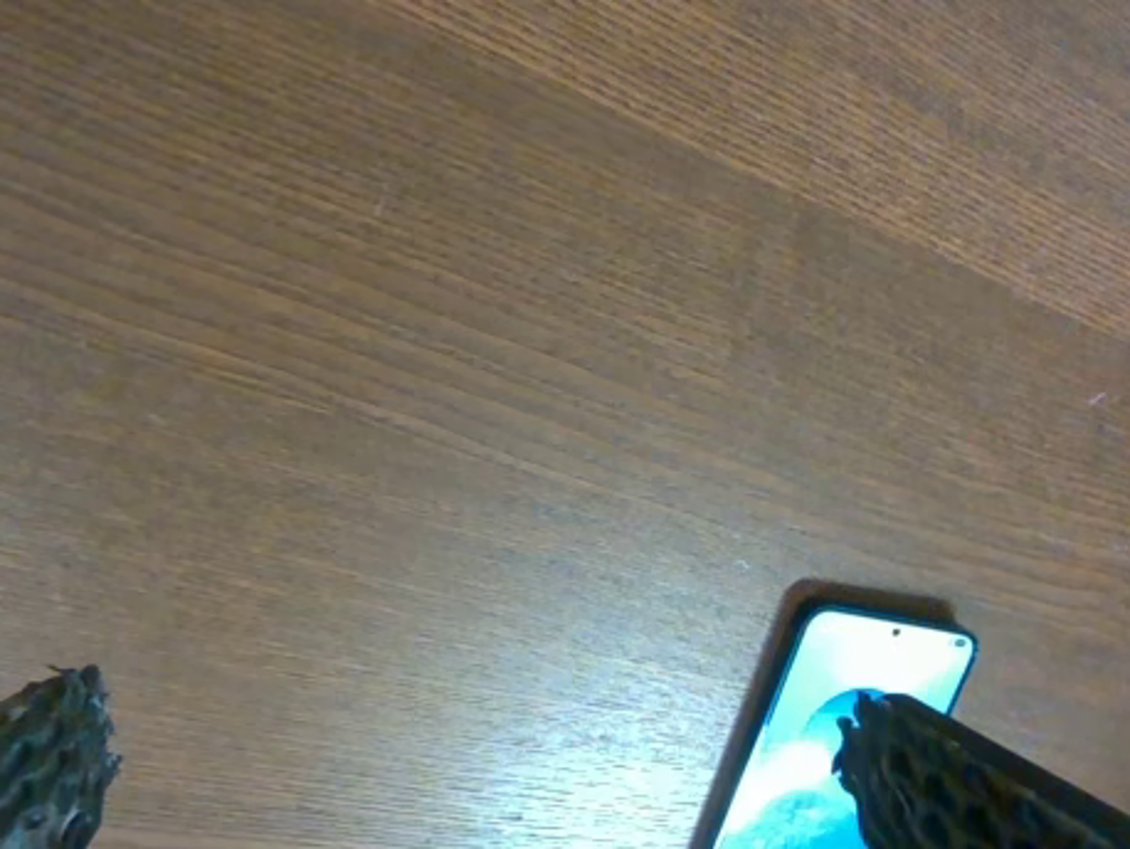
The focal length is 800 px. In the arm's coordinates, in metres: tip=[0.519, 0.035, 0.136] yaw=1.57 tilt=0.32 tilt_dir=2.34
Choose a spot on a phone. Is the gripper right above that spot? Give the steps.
Phone: pixel (785, 840)
Where the gripper would land: (376, 446)
Error right in the image ≈ 0.149 m
Error up in the image ≈ -0.159 m
Image right, in the arm's axes = (cos(yaw), sin(yaw)) = (cos(1.57), sin(1.57)) = (0.001, 1.000)
Image up, in the arm's axes = (-sin(yaw), cos(yaw)) = (-1.000, 0.001)
Move = error right * image right + error up * image up = 0.149 * (0.001, 1.000) + (-0.159) * (-1.000, 0.001) = (0.159, 0.149) m
New position = tip + move = (0.519, 0.035) + (0.159, 0.149) = (0.678, 0.184) m
Length of the move = sqrt(0.159^2 + 0.149^2) = 0.218 m
Lined up (within 0.02 m)? 0.218 >= 0.02, so no
